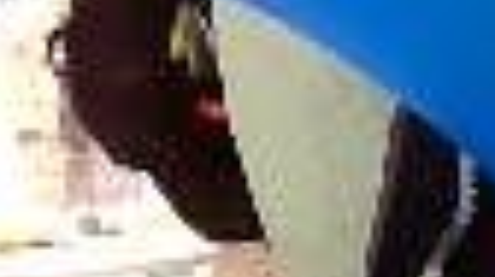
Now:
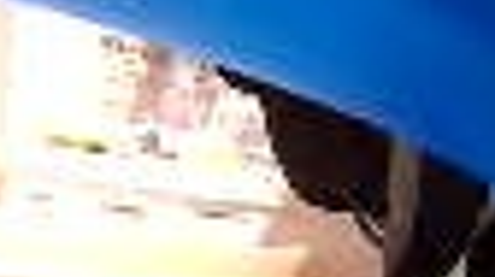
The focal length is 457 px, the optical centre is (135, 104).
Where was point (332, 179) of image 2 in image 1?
[233, 219]
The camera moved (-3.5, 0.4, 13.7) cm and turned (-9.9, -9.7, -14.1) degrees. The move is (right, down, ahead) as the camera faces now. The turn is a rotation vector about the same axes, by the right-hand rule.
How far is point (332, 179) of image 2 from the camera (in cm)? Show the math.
In image 1: (233, 219)
Lens distortion: too large to triangulate
Depth by eye ≈ 70.4 cm
